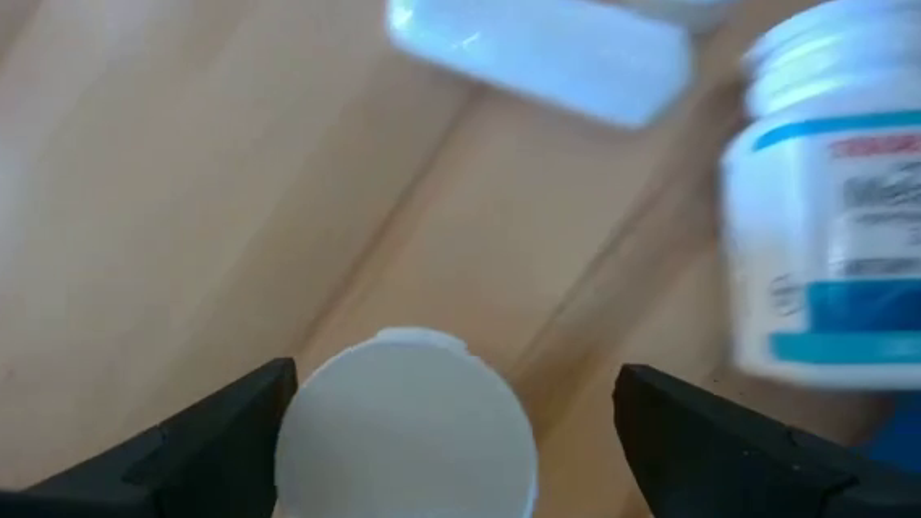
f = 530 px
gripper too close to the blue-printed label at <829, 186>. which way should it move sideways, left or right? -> Left.
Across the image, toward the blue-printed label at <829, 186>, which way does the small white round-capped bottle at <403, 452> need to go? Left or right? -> Right.
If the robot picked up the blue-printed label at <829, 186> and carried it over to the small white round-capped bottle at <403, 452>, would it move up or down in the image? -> Down.
